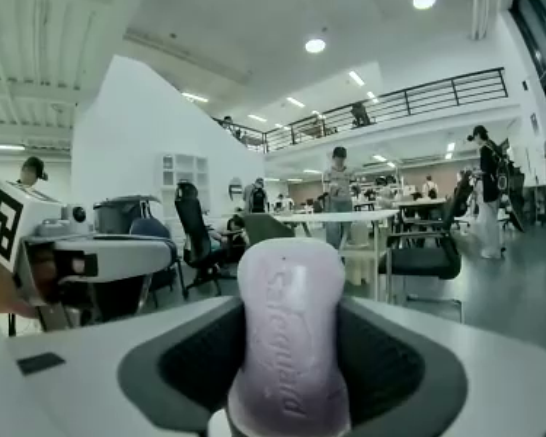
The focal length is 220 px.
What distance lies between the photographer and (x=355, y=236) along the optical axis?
198.4cm

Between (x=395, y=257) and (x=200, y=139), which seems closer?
(x=395, y=257)

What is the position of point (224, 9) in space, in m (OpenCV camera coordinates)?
(-1.306, -5.073, 3.969)

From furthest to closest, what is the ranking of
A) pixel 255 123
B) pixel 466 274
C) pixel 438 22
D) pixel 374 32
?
1. pixel 255 123
2. pixel 374 32
3. pixel 438 22
4. pixel 466 274

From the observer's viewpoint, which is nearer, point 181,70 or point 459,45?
point 459,45

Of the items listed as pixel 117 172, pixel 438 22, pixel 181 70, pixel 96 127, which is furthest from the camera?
pixel 181 70

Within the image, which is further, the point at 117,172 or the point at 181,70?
the point at 181,70

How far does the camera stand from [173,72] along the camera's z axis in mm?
6244

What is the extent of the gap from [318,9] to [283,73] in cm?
287.0

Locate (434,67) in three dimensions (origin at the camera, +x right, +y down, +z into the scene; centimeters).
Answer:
(422.9, -388.3, 405.7)

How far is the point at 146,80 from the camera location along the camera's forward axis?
3.18 meters

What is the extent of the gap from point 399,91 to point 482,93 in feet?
7.09

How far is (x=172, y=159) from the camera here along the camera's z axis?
12.186ft

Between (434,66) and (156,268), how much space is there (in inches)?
277.33

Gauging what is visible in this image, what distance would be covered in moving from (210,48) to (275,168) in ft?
14.46

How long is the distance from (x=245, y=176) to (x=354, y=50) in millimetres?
5028

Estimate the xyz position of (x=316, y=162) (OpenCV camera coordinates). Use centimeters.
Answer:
(139.3, -178.9, 675.5)

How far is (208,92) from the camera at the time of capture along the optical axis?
795.2cm

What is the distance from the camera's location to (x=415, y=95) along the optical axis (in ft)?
14.77

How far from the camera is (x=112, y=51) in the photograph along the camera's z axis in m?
1.46

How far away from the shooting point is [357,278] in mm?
2093

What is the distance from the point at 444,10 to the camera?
295.1cm

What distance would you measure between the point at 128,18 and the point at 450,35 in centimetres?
709.9
